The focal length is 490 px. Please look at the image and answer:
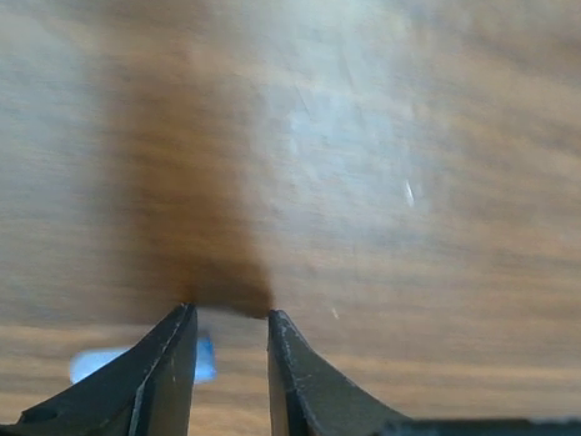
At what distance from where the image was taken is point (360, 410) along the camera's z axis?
2.94 inches

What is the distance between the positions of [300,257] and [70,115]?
0.241 feet

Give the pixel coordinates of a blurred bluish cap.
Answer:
(94, 365)

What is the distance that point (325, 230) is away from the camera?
142mm

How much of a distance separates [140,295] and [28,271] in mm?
32

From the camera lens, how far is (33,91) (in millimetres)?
107

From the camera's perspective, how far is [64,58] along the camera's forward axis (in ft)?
0.345

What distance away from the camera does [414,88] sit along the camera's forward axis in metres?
0.126

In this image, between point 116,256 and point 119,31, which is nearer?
point 119,31

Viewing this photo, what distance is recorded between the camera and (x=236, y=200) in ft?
0.431

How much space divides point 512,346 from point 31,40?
0.607 ft

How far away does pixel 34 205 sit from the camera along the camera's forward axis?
0.120 m

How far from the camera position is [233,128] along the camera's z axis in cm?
12.1

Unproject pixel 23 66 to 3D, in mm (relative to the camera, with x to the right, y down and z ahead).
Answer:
(-59, -33, 104)

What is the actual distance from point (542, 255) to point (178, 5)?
0.448 feet

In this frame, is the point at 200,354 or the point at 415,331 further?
the point at 415,331

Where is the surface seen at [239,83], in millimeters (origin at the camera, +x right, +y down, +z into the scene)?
(-12, -32, 116)

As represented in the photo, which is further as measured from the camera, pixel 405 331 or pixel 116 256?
pixel 405 331
